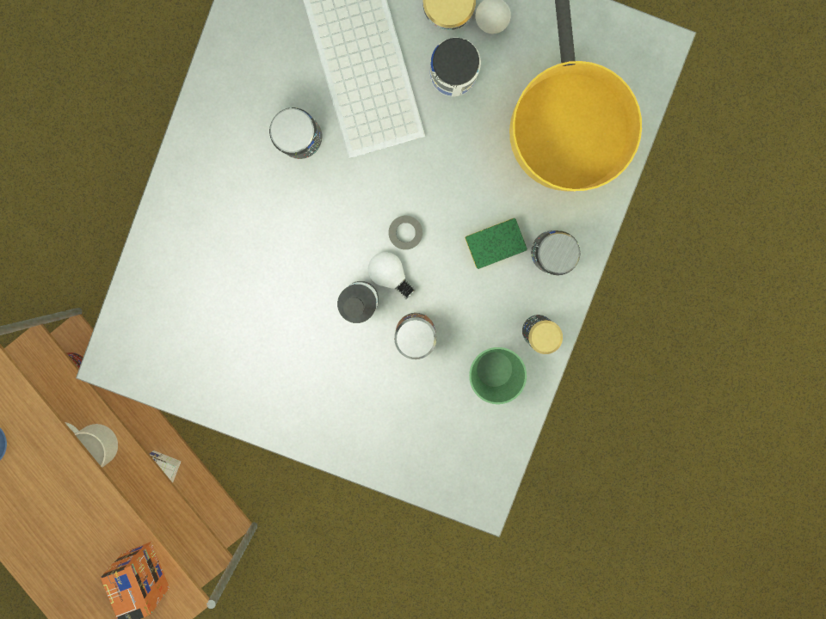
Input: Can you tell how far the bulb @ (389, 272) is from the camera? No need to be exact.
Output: 2.0 m
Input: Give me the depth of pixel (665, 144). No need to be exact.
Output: 3.0 m
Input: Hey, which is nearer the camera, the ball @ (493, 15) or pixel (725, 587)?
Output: the ball @ (493, 15)
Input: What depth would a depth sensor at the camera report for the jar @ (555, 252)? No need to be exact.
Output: 2.0 m
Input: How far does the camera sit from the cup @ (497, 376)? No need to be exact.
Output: 2.1 m
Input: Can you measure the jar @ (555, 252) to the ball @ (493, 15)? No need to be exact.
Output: 0.4 m
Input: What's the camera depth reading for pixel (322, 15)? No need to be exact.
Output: 2.0 m
